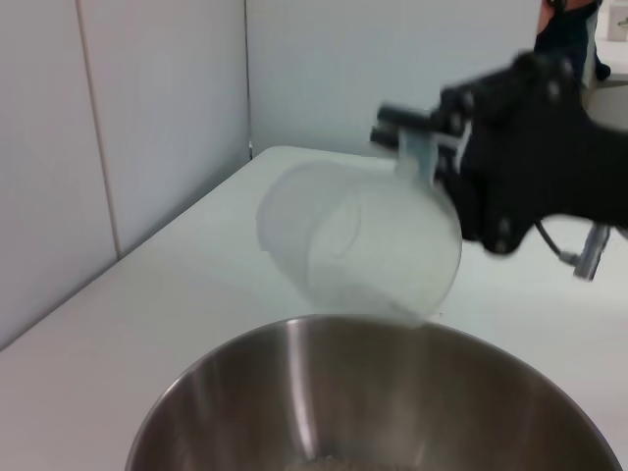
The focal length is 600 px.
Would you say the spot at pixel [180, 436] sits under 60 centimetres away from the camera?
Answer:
Yes
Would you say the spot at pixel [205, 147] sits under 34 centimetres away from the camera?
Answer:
No
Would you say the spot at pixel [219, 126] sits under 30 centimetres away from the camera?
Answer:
No
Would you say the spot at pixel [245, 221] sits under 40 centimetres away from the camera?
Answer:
No
